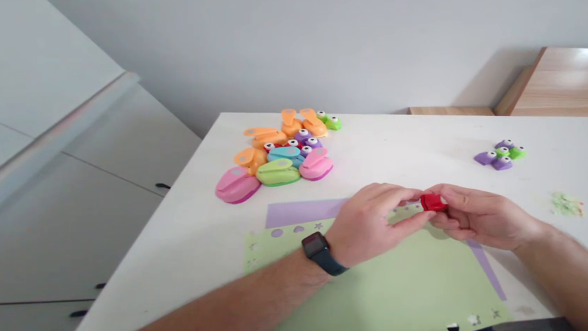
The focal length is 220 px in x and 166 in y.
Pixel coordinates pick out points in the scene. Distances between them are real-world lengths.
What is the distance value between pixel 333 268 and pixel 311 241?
45 millimetres

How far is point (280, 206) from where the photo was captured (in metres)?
0.364

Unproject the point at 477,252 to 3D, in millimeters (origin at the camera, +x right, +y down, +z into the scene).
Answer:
(236, 156, 218)

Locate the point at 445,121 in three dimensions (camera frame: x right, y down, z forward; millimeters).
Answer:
(332, -145, 435)

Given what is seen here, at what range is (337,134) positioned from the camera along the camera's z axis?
464mm

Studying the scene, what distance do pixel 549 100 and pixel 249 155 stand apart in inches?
47.34

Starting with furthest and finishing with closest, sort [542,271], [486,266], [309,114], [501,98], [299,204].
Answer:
[501,98] → [309,114] → [299,204] → [486,266] → [542,271]

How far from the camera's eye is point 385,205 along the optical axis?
8.06 inches

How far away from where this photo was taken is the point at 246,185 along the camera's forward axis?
1.280ft

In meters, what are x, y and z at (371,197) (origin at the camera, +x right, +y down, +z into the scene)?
(0.078, 0.044, 0.225)

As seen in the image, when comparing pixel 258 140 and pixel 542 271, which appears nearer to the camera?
pixel 542 271

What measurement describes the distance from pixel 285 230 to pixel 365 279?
0.143 metres

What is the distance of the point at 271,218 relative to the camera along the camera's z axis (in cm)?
35.2

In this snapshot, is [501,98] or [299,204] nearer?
[299,204]

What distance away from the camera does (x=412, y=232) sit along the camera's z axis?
0.209 metres

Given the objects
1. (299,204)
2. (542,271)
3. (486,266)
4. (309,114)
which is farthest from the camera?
(309,114)

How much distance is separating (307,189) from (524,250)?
12.63 inches

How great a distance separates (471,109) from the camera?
83.8cm

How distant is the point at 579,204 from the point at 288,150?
50.5 centimetres

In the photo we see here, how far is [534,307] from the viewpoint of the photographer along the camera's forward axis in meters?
0.153

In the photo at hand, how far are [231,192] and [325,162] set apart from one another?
0.492ft

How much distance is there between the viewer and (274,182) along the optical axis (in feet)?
1.283
